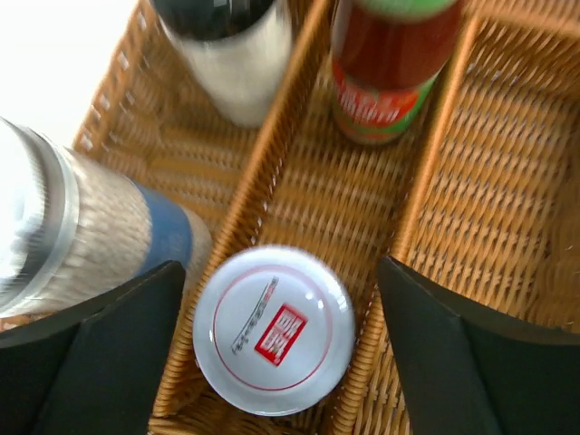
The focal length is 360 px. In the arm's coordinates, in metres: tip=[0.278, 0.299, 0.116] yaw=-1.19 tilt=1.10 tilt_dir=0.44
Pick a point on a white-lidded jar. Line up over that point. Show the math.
White-lidded jar: at (274, 329)
Going straight down, the gripper lands at: (279, 266)
Error right in the picture ~ 0.000 m
Error up in the picture ~ -0.025 m
Picture right, in the arm's axes = (cos(yaw), sin(yaw)) = (cos(-1.19), sin(-1.19)) = (0.372, -0.928)
Picture up, in the arm's axes = (-sin(yaw), cos(yaw)) = (0.928, 0.372)
Move = error right * picture right + error up * picture up = 0.000 * (0.372, -0.928) + (-0.025) * (0.928, 0.372) = (-0.023, -0.009) m
New position = tip + move = (0.278, 0.299) + (-0.023, -0.009) = (0.255, 0.290) m
Distance to move = sqrt((-0.023)**2 + (-0.009)**2) = 0.025 m
Lined up before moving (within 0.02 m)? 0.025 >= 0.02, so no
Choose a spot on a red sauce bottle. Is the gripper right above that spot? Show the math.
Red sauce bottle: at (391, 72)
Going straight down, the gripper lands at: (279, 266)
Error right in the picture ~ 0.051 m
Error up in the picture ~ 0.078 m
Picture right, in the arm's axes = (cos(yaw), sin(yaw)) = (cos(-1.19), sin(-1.19)) = (0.372, -0.928)
Picture up, in the arm's axes = (-sin(yaw), cos(yaw)) = (0.928, 0.372)
Move = error right * picture right + error up * picture up = 0.051 * (0.372, -0.928) + 0.078 * (0.928, 0.372) = (0.091, -0.018) m
New position = tip + move = (0.278, 0.299) + (0.091, -0.018) = (0.369, 0.281) m
Distance to move = sqrt(0.091**2 + (-0.018)**2) = 0.093 m
Lined up (within 0.02 m)? 0.093 >= 0.02, so no
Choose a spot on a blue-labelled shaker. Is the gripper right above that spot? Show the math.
Blue-labelled shaker: at (82, 227)
Going straight down, the gripper lands at: (279, 266)
Error right in the picture ~ -0.053 m
Error up in the picture ~ 0.008 m
Picture right, in the arm's axes = (cos(yaw), sin(yaw)) = (cos(-1.19), sin(-1.19)) = (0.372, -0.928)
Picture up, in the arm's axes = (-sin(yaw), cos(yaw)) = (0.928, 0.372)
Move = error right * picture right + error up * picture up = -0.053 * (0.372, -0.928) + 0.008 * (0.928, 0.372) = (-0.012, 0.052) m
New position = tip + move = (0.278, 0.299) + (-0.012, 0.052) = (0.266, 0.351) m
Distance to move = sqrt((-0.012)**2 + 0.052**2) = 0.053 m
Lined up (within 0.02 m)? 0.053 >= 0.02, so no
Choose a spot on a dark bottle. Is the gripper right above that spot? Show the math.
Dark bottle: at (231, 54)
Going straight down, the gripper lands at: (279, 266)
Error right in the picture ~ -0.022 m
Error up in the picture ~ 0.100 m
Picture right, in the arm's axes = (cos(yaw), sin(yaw)) = (cos(-1.19), sin(-1.19)) = (0.372, -0.928)
Picture up, in the arm's axes = (-sin(yaw), cos(yaw)) = (0.928, 0.372)
Move = error right * picture right + error up * picture up = -0.022 * (0.372, -0.928) + 0.100 * (0.928, 0.372) = (0.085, 0.058) m
New position = tip + move = (0.278, 0.299) + (0.085, 0.058) = (0.363, 0.357) m
Distance to move = sqrt(0.085**2 + 0.058**2) = 0.103 m
Lined up (within 0.02 m)? 0.103 >= 0.02, so no
